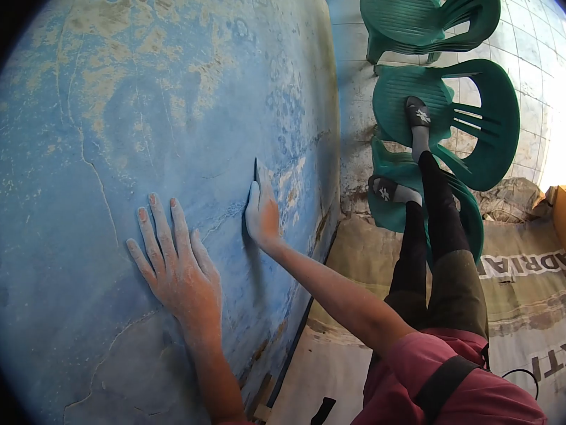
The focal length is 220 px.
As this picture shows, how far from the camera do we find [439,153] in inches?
28.05

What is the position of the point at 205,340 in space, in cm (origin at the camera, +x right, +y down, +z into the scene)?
(-10.4, 16.3, 23.3)

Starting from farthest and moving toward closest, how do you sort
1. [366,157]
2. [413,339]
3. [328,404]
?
[366,157] > [328,404] > [413,339]

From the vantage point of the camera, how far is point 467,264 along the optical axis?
0.355 m

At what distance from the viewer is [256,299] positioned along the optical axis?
1.722ft

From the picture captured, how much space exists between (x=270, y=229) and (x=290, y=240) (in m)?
0.325

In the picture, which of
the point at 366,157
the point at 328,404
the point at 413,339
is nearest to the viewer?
the point at 413,339

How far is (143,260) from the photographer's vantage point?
0.699 ft

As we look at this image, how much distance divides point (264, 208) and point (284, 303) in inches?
17.21

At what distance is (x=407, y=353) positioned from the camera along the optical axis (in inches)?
7.22

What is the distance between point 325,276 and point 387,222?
861 mm

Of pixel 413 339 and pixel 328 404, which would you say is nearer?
pixel 413 339

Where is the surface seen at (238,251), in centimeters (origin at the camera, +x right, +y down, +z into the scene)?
(-9.3, 7.9, 43.7)

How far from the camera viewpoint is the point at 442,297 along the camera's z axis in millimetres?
375

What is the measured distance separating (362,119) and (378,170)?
64.7 cm

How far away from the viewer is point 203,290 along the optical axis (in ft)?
0.785

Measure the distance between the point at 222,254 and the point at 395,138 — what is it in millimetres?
834

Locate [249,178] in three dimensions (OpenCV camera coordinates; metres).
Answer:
(-0.071, -0.070, 0.446)

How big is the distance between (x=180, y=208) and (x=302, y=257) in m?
0.216

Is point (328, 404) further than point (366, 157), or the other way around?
point (366, 157)

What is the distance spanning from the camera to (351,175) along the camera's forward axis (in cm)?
162.0

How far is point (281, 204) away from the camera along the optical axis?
24.69 inches
